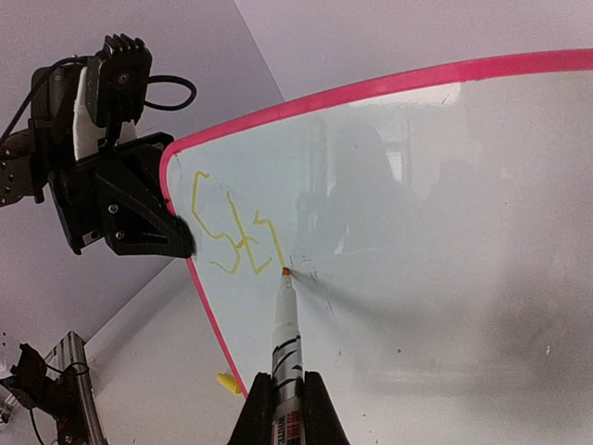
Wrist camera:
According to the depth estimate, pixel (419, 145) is 9 cm from the camera.
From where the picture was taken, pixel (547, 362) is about 8 cm away.
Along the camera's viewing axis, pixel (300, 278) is 14 cm out.
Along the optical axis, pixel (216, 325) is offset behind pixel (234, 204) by 5 cm.
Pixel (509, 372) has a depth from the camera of 9 cm.
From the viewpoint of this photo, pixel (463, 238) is 9 cm away.
